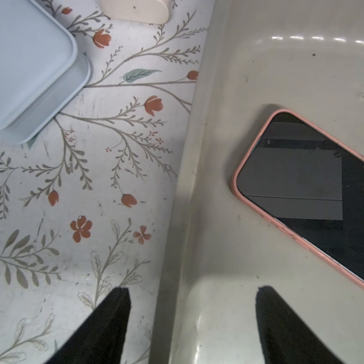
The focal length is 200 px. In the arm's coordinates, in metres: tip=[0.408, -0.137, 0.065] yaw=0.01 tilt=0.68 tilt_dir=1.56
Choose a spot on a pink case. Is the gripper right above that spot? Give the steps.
Pink case: at (347, 214)
Going straight down, the gripper lands at: (188, 275)
Offset right in the picture ≈ 0.104 m
Offset up in the picture ≈ 0.037 m
Picture right, in the arm's axes = (cos(yaw), sin(yaw)) = (cos(0.01), sin(0.01)) = (1.000, 0.010)
Picture up, in the arm's axes = (-sin(yaw), cos(yaw)) = (-0.010, 1.000)
Move = offset right * picture right + offset up * picture up = 0.104 * (1.000, 0.010) + 0.037 * (-0.010, 1.000) = (0.104, 0.038) m
Goal = tip + move = (0.408, -0.137) + (0.104, 0.038) = (0.512, -0.099) m
Distance to move = sqrt(0.104^2 + 0.038^2) = 0.111 m
Lined up (within 0.02 m)? 0.111 >= 0.02, so no
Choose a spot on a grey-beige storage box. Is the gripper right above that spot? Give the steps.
Grey-beige storage box: at (308, 63)
Going straight down, the gripper lands at: (188, 275)
Offset right in the picture ≈ 0.094 m
Offset up in the picture ≈ 0.148 m
Picture right, in the arm's axes = (cos(yaw), sin(yaw)) = (cos(0.01), sin(0.01)) = (1.000, 0.010)
Picture up, in the arm's axes = (-sin(yaw), cos(yaw)) = (-0.010, 1.000)
Move = offset right * picture right + offset up * picture up = 0.094 * (1.000, 0.010) + 0.148 * (-0.010, 1.000) = (0.093, 0.149) m
Goal = tip + move = (0.408, -0.137) + (0.093, 0.149) = (0.501, 0.012) m
Distance to move = sqrt(0.093^2 + 0.149^2) = 0.176 m
Lined up (within 0.02 m)? 0.176 >= 0.02, so no
